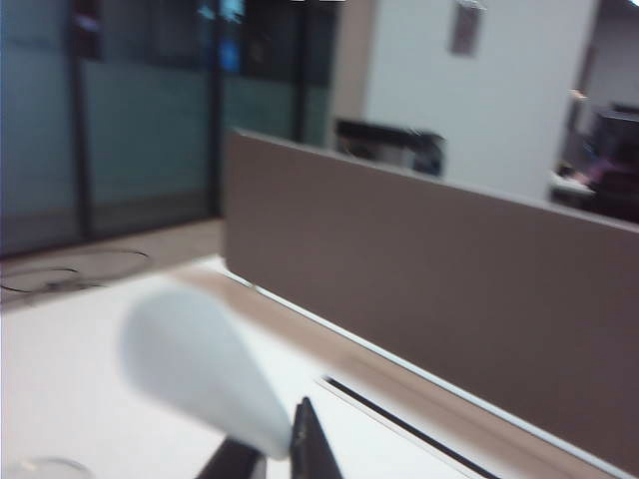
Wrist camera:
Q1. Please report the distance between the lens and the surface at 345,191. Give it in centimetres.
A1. 81.0

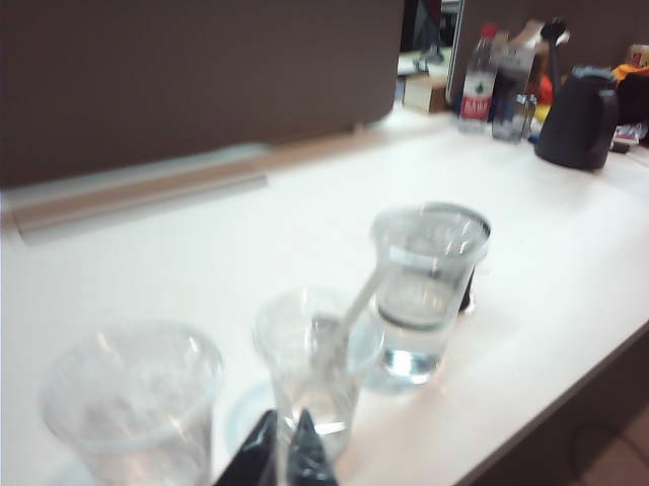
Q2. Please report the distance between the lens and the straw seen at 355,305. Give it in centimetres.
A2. 34.4

